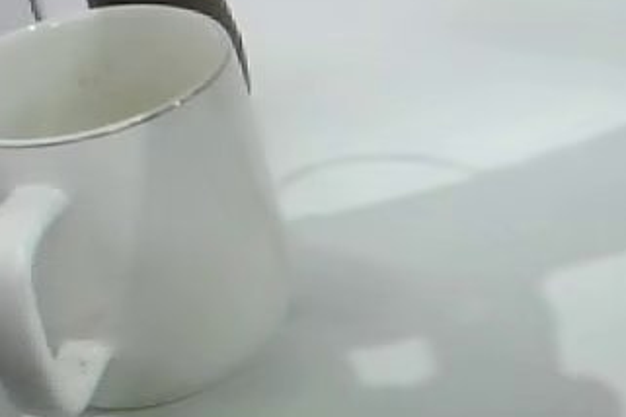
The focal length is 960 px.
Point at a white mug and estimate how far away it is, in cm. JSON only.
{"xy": [114, 195], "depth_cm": 23.5}
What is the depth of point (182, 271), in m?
0.253
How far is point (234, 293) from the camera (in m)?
0.267
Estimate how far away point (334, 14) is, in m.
0.489
